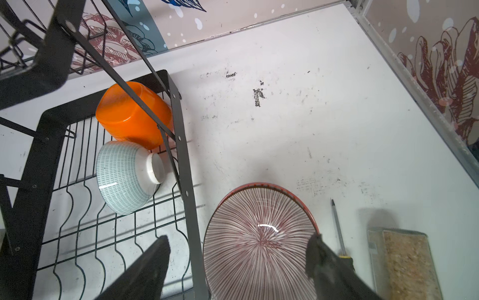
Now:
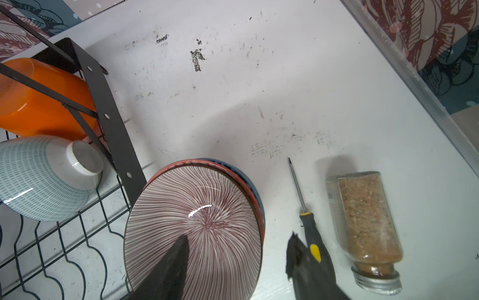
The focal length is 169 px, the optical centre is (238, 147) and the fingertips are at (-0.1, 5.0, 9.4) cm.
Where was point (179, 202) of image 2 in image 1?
[242, 215]
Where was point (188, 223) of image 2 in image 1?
[245, 235]
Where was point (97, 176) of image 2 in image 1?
[157, 185]
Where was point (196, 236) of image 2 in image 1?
[250, 250]
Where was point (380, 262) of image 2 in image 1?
out of view
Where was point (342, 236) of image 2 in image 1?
[383, 288]
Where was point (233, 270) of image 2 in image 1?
[285, 289]
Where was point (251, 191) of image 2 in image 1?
[315, 222]
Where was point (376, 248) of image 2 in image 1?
out of view
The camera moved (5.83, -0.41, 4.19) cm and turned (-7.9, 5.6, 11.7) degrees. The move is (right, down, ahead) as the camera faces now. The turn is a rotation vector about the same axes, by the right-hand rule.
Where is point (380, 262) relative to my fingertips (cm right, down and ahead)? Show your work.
In image 1: out of view, so can't triangulate
Depth ≈ 17.3 cm
Right of the camera ≈ 14.6 cm
Down from the camera ≈ 11.1 cm
Offset = (right, down, depth) - fingertips = (14.6, 11.1, 17.3) - (-0.1, 5.0, 9.4) = (14.7, 6.1, 7.9) cm
Would the fingertips close on that exact spot? no
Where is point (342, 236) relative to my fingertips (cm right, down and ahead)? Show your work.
In image 1: (383, 288)
Lens distortion: small
With the camera's turn undone = (383, 288) rotated by (7.9, -5.6, -11.7) degrees = (365, 219)
Disparity in x = 365 - 342 = 23 px
Pixels from centre = 365 - 238 = 127 px
Depth = (focal length * move right - pixels from centre * move ahead) / disparity = (169 * 5.83 - 127 * 4.19) / 23 = (985.27 - 532.13) / 23 = 453.14 / 23 = 19.7 cm
Right of the camera ≈ 12.2 cm
Down from the camera ≈ 9.7 cm
Offset = (right, down, depth) - fingertips = (12.2, 9.7, 19.7) - (-0.1, 5.0, 9.4) = (12.3, 4.7, 10.3) cm
Would the fingertips close on that exact spot? no
